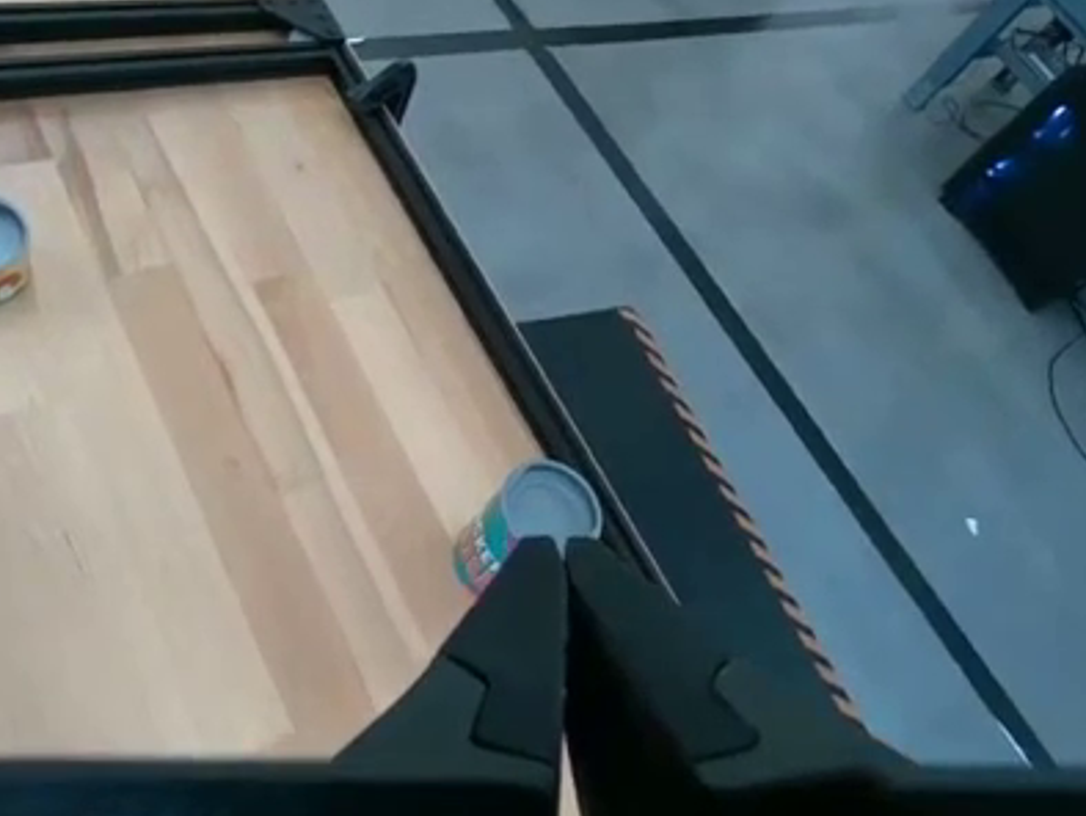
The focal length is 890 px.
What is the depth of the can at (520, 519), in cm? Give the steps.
Real size ≈ 9.5 cm
Endpoints: (455, 551), (589, 486)
Size in the image = √((589 - 455)² + (551 - 486)²) = 149 px
Depth = focal length · real size / size in the image = 890 · 9.5 / 149 = 56.7 cm
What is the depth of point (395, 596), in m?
0.554
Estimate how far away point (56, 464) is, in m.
0.520
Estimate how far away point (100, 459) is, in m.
0.531
